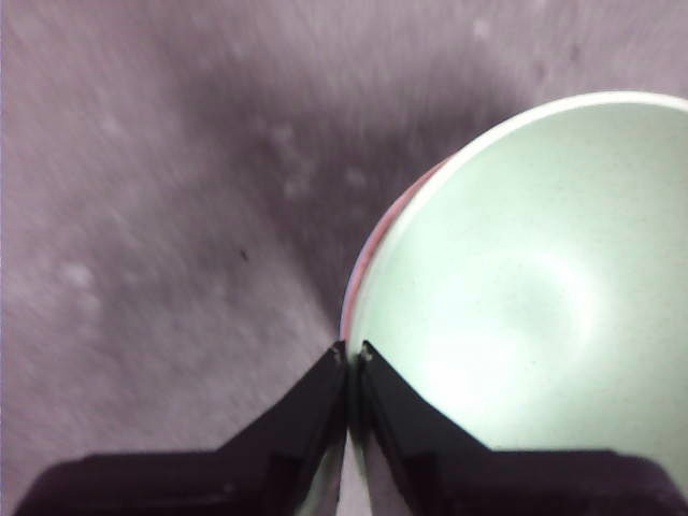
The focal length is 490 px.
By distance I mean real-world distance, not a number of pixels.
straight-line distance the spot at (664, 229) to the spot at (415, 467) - 14.5 centimeters
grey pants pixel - Not in the image
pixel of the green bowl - (516, 302)
